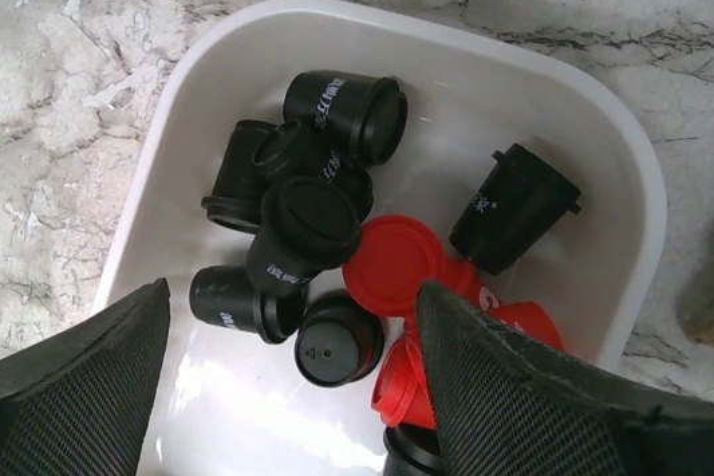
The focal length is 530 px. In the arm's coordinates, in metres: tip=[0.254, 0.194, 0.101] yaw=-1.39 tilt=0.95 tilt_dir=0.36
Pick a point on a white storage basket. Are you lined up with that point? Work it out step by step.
White storage basket: pixel (619, 137)
Going straight down, the gripper lands at: (336, 284)
Gap right in the image ≈ 0.094 m
Gap up in the image ≈ 0.044 m
Image right, in the arm's axes = (cos(yaw), sin(yaw)) = (cos(-1.39), sin(-1.39)) = (0.180, -0.984)
Image up, in the arm's axes = (-sin(yaw), cos(yaw)) = (0.984, 0.180)
Move = gap right × image right + gap up × image up = 0.094 × (0.180, -0.984) + 0.044 × (0.984, 0.180) = (0.060, -0.085) m
New position = tip + move = (0.254, 0.194) + (0.060, -0.085) = (0.314, 0.109) m
Length of the move = √(0.060² + (-0.085)²) = 0.104 m
Lined up (within 0.02 m)? 0.104 ≥ 0.02, so no
